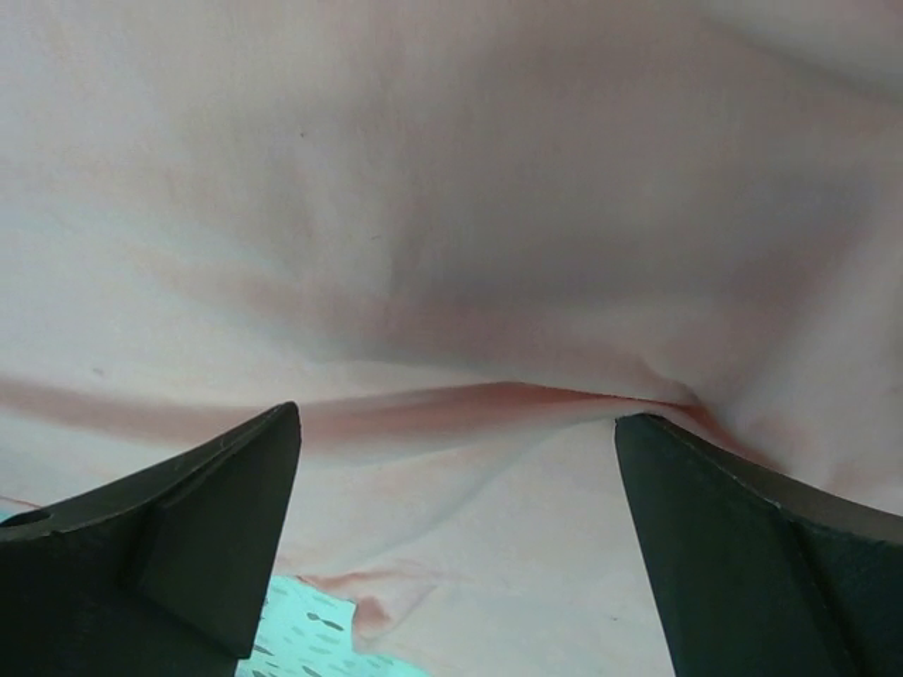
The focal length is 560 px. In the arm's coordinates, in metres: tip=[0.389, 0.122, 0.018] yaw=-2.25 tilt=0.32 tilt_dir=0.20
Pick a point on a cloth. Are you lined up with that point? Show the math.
Cloth: at (312, 203)
Going straight down, the gripper lands at: (462, 402)
Offset right in the image ~ -0.036 m
Offset up in the image ~ 0.054 m
Image right, in the arm's axes = (cos(yaw), sin(yaw)) = (cos(-2.25), sin(-2.25)) = (-0.628, -0.778)
Image up, in the arm's axes = (-sin(yaw), cos(yaw)) = (0.778, -0.628)
Move = offset right * image right + offset up * image up = -0.036 * (-0.628, -0.778) + 0.054 * (0.778, -0.628) = (0.065, -0.006) m
New position = tip + move = (0.389, 0.122) + (0.065, -0.006) = (0.454, 0.116) m
Distance to move = sqrt(0.065**2 + (-0.006)**2) = 0.065 m
Lined up (within 0.02 m)? 0.065 >= 0.02, so no
